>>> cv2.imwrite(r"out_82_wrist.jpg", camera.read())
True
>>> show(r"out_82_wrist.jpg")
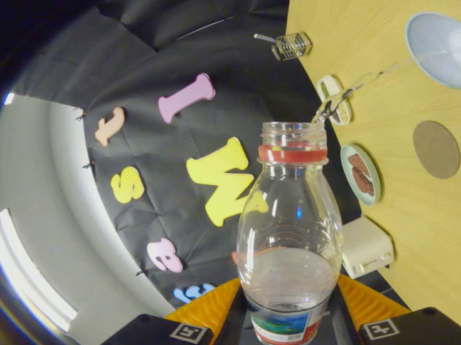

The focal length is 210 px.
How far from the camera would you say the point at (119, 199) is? 1.154 metres.
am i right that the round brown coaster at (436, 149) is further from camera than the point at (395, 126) No.
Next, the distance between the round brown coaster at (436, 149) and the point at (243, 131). 0.709 metres.
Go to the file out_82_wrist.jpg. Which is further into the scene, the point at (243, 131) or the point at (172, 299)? The point at (172, 299).
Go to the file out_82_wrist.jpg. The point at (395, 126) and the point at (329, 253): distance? 0.383 metres.
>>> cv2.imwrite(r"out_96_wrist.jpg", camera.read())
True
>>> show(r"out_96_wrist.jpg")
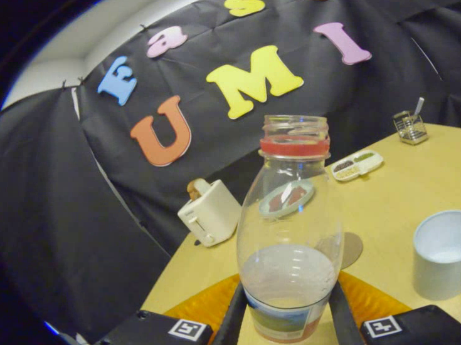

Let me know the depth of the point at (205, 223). 0.582 metres.
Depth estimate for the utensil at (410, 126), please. 0.455 metres.
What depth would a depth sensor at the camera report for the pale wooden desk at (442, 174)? 0.275 metres.
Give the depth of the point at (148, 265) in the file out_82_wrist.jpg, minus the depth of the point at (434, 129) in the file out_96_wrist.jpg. 0.682 metres.
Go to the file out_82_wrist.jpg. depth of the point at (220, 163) 0.897 metres.
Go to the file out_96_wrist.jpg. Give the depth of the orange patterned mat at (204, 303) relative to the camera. 0.093 metres.
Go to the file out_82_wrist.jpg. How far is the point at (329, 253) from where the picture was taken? 0.083 metres.
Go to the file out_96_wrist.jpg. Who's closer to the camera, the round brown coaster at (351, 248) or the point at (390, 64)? The round brown coaster at (351, 248).
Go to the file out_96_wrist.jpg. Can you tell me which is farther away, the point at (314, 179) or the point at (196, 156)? The point at (196, 156).
